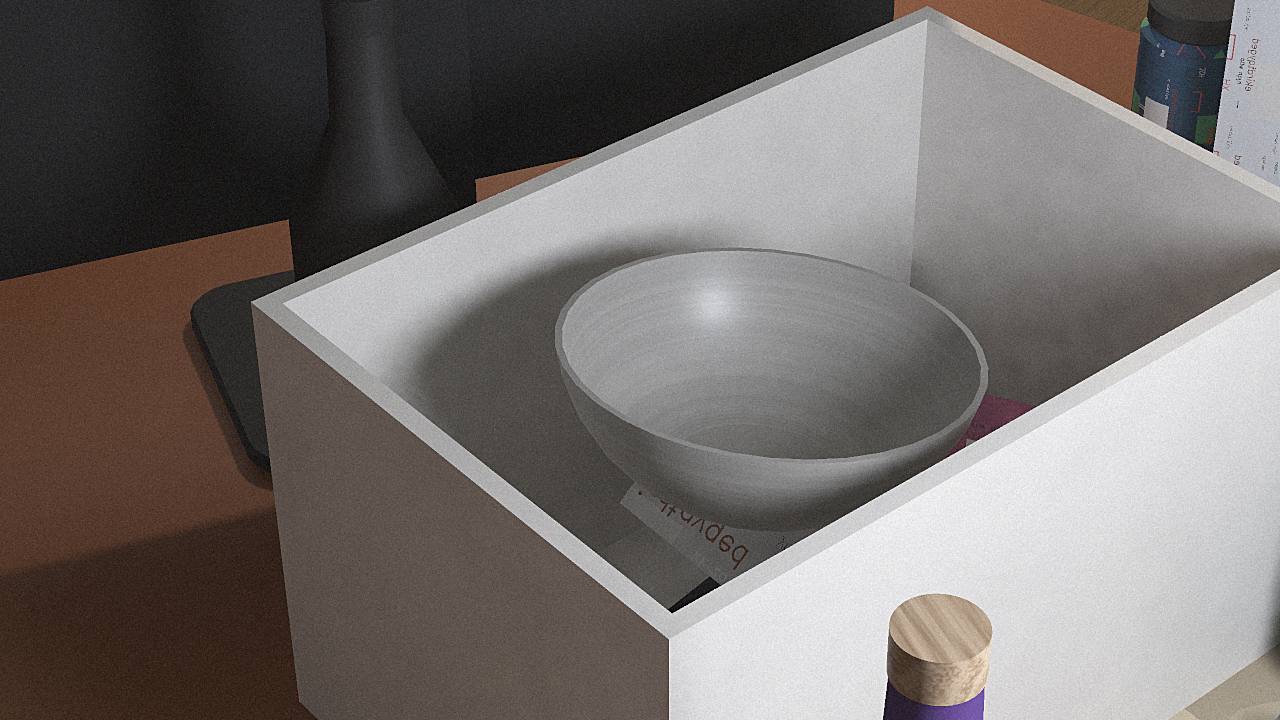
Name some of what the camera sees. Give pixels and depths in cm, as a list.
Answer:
- bowl [766, 382]: 109.3 cm

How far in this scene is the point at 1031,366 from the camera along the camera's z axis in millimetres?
1245

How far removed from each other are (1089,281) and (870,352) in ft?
0.511

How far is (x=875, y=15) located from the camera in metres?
1.359

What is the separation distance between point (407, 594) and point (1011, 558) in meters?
0.238

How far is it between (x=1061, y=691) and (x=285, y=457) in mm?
336

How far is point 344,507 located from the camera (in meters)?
1.029

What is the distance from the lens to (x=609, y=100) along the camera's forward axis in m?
1.326

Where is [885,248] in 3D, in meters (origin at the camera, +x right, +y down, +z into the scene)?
(0.122, -0.055, 1.268)

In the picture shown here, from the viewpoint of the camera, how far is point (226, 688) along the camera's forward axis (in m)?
1.162

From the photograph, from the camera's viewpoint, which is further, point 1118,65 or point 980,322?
point 1118,65

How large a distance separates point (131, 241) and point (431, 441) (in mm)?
373

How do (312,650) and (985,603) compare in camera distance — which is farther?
(312,650)

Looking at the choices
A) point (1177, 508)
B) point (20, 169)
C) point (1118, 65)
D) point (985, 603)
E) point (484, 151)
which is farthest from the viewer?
point (1118, 65)

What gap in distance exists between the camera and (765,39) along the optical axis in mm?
1341

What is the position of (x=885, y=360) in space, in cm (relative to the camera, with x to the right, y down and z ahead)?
(10.4, 0.0, 107.9)

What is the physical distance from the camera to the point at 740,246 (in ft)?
3.914

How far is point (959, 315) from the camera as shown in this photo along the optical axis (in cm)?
127.4
